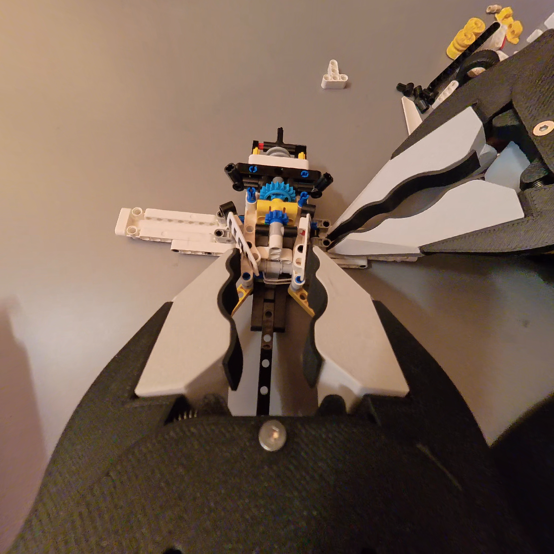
Q1. Which one is deeper in the image, the building-brick model seen at <275, 209> or the spot at pixel <476, 71>?
A1. spot at pixel <476, 71>

Q2. i need the depth for the black beam seen at <265, 359>
Use mm. A rough figure will do.
A2. 158

Q3. Has the grey table seen at <120, 90> got more than 90 mm of space between it and the camera? Write 1 for yes and 0 for no.
A3. 1

Q4. Please give distance of the spot at pixel <502, 107> from the building-brick model seen at <275, 209>. Use mm. A rough figure will do.
A4. 115

Q5. distance from camera to the spot at pixel <508, 177> (mm)? A rough figure will do.
A5. 115

Q6. What distance is the spot at pixel <479, 293> from the camera at (mm)? A rough figure will do.
A6. 197

Q7. Estimate, in the real 3D scene, the distance from the black beam seen at <265, 359> to the spot at pixel <514, 402>. Use mm. A rough figure will do.
A7. 201

Q8. Is it the case that the spot at pixel <502, 107> lies farther from the camera than the spot at pixel <250, 100>? Write 1 for yes and 0 for no.
A8. 0

